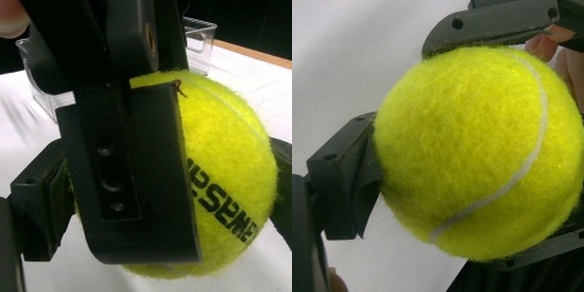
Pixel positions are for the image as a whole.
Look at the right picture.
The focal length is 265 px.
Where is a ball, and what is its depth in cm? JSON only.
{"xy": [478, 151], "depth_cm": 6.8}
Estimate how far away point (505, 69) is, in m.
0.073
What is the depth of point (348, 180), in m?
0.072
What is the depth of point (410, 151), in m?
0.074
